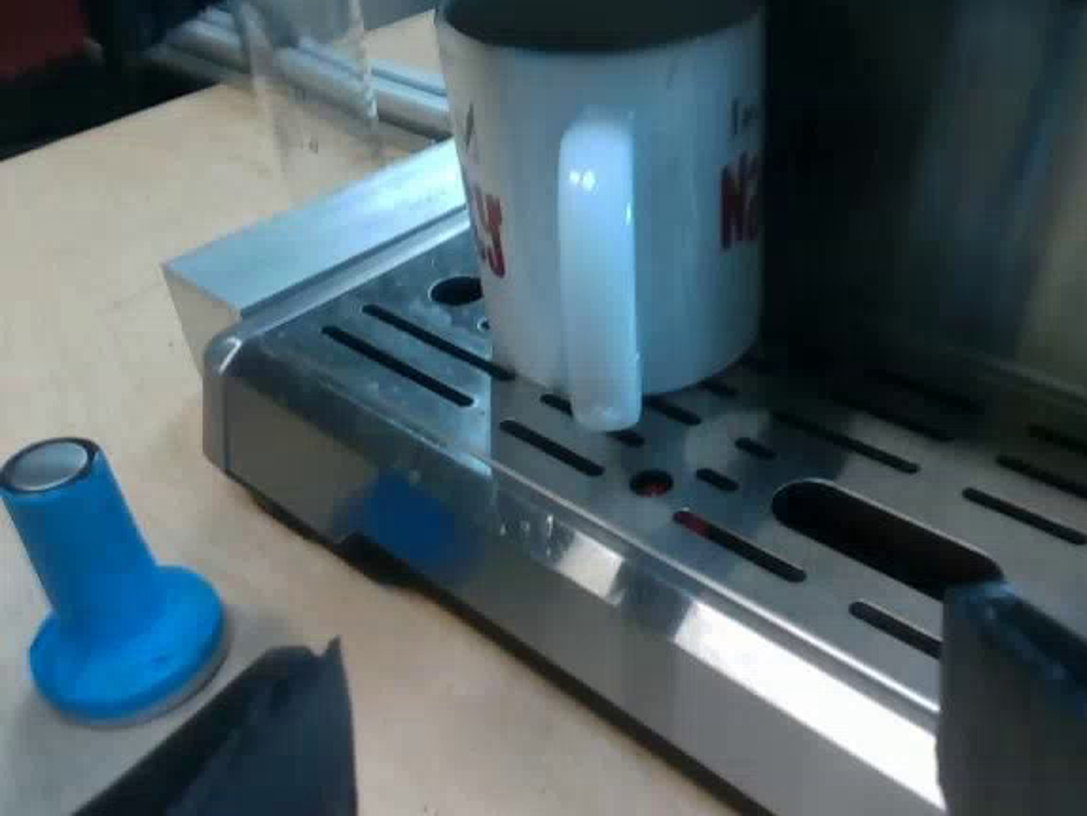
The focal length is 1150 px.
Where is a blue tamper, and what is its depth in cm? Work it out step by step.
Position in the image: (103, 593)
Edges: (93, 444), (140, 718)
Apparent size = √((140 - 93)² + (718 - 444)²) = 278 px
Real size ≈ 7.3 cm
Distance = focal length × real size / apparent size = 1150 × 7.3 / 278 = 30.2 cm
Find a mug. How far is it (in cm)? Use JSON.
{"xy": [608, 177], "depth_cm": 24.5}
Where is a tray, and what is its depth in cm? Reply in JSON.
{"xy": [569, 536], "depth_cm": 27.5}
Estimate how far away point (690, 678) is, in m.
0.250
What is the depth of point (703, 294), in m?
0.304
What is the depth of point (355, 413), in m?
0.320
